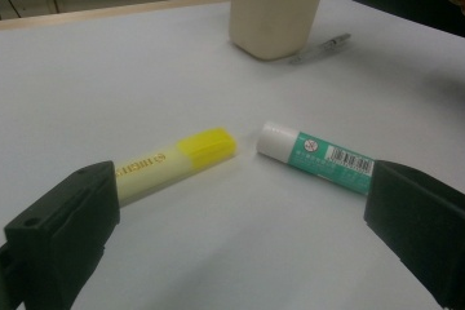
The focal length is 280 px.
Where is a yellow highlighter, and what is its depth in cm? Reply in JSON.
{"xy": [146, 172], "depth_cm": 18.0}
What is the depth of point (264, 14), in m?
0.297
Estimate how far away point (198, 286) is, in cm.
14.5
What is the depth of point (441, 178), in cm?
21.8
